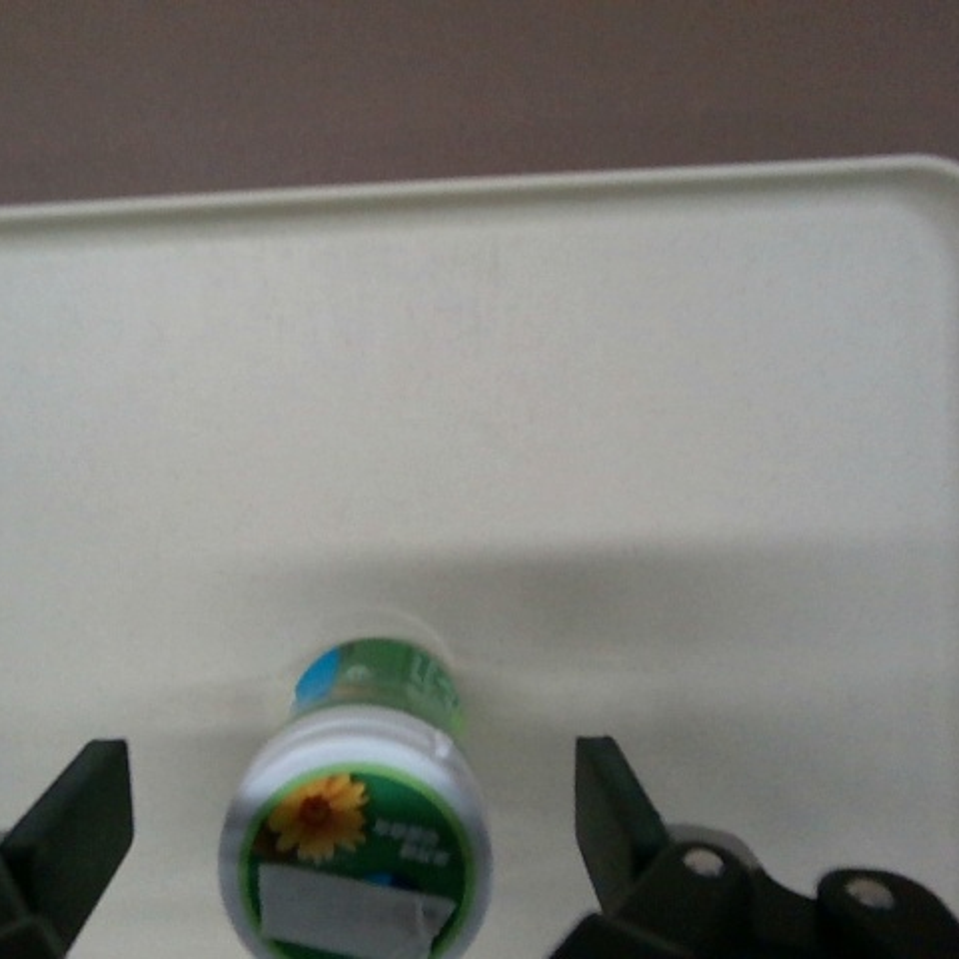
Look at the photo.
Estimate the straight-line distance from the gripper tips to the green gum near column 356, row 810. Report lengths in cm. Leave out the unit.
1.2
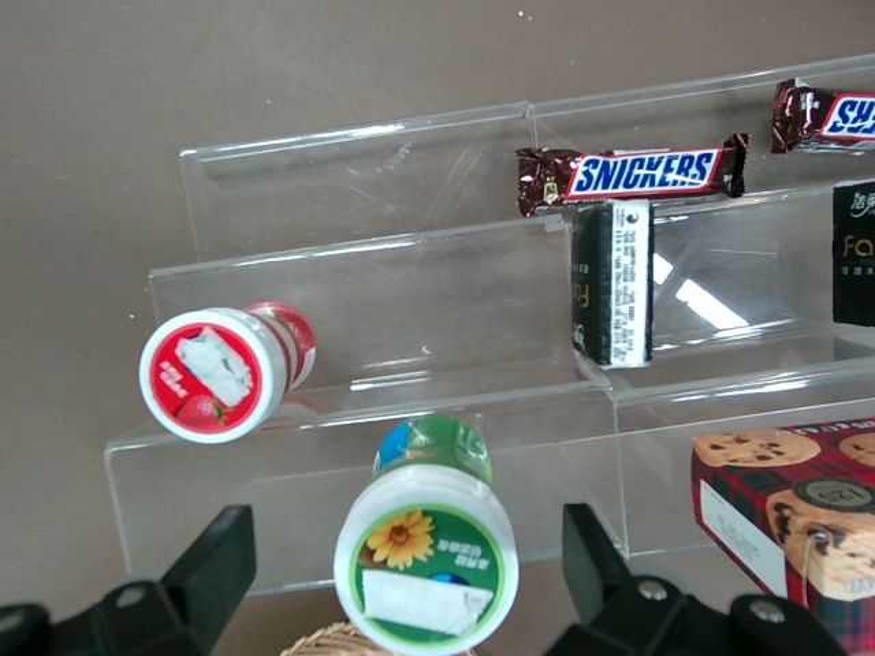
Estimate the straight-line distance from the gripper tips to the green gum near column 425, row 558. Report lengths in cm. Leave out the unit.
1.4
